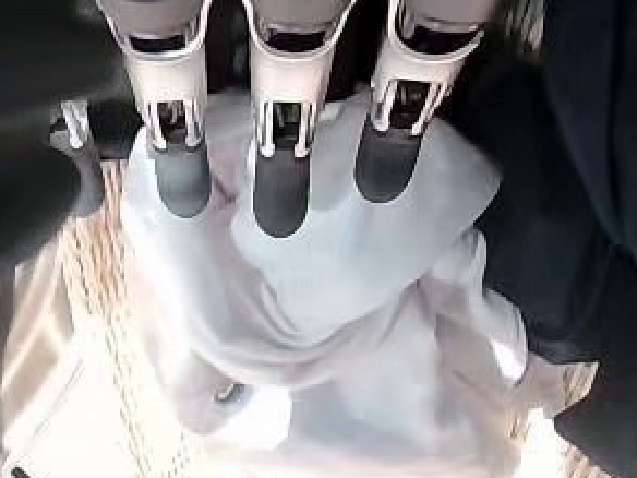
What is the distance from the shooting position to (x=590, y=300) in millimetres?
226

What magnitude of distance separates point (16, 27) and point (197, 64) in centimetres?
9.1

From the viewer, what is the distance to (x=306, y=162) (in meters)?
0.169

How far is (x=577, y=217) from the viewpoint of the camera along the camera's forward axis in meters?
0.222

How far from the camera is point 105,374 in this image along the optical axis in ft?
1.099

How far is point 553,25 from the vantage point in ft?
0.714

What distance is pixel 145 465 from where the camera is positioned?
36.6 centimetres

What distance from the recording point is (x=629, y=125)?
20.6 centimetres

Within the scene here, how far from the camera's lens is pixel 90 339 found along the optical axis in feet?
1.089

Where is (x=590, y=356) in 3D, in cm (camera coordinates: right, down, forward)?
(8.6, 3.9, 23.9)

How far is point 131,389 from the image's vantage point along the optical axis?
1.131 feet

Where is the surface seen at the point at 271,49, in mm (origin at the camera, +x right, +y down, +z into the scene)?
(-9, -33, 133)

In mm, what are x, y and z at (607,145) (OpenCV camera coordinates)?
(74, -22, 208)
